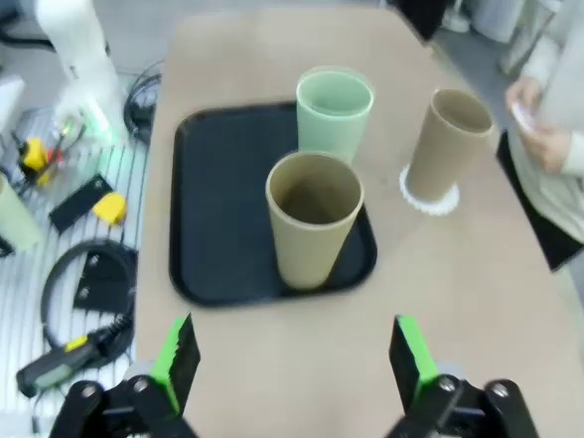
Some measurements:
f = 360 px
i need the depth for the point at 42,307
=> It's roughly 533 millimeters from the lens.
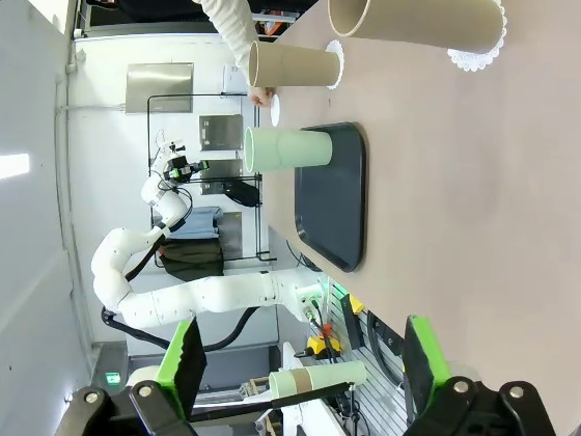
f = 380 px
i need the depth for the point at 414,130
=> It's roughly 461 millimeters from the lens.
